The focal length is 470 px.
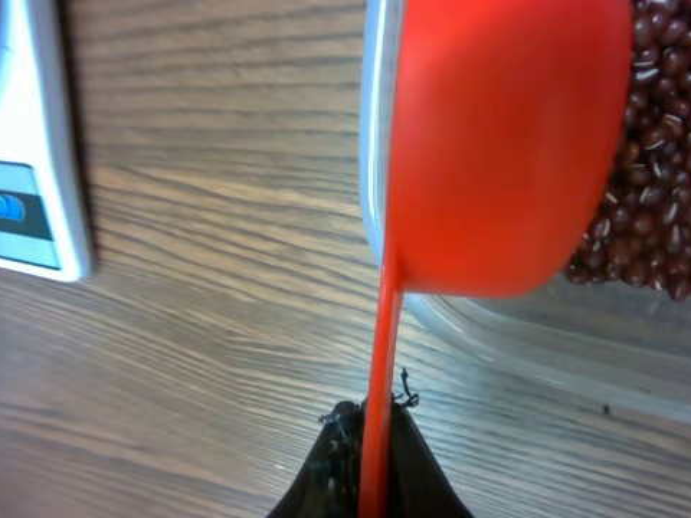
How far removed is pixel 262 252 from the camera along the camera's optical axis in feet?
0.695

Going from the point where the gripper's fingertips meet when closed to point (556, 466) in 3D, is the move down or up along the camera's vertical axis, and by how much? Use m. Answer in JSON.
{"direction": "down", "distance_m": 0.047}

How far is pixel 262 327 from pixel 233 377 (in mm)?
36

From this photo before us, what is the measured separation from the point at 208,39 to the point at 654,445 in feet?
0.767

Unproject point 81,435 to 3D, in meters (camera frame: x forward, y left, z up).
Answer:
(0.306, 0.165, -0.111)

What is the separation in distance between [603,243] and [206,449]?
22.8 cm

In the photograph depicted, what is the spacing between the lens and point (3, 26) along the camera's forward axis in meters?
0.209

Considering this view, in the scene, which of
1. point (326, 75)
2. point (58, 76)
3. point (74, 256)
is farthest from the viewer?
point (74, 256)

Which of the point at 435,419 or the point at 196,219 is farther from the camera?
the point at 196,219

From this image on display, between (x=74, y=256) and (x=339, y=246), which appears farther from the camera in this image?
(x=74, y=256)

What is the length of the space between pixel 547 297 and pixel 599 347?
2.5 cm

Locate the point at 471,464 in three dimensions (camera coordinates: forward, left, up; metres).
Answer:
(0.192, -0.053, -0.086)

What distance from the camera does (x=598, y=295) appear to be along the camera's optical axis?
15.6 cm

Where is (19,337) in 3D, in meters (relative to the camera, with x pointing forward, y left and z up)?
(0.308, 0.204, -0.049)

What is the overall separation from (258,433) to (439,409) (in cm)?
9.9

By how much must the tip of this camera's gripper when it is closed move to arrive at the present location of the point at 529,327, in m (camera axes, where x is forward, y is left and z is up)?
(0.074, -0.061, 0.009)

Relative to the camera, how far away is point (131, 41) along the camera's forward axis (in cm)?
21.4

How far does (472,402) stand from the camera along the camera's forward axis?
0.608 ft

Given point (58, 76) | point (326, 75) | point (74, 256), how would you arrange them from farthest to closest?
point (74, 256) > point (58, 76) > point (326, 75)

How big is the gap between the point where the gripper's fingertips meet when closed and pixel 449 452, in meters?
0.118

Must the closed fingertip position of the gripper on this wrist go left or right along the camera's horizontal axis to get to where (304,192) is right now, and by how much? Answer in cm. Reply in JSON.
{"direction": "left", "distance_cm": 2.4}

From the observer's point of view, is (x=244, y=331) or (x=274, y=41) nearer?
(x=274, y=41)

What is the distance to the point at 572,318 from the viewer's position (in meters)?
0.161

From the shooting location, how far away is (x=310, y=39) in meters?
0.178

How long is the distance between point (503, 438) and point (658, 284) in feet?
0.309

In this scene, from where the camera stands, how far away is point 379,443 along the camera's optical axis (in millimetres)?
70

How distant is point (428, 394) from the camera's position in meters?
0.193
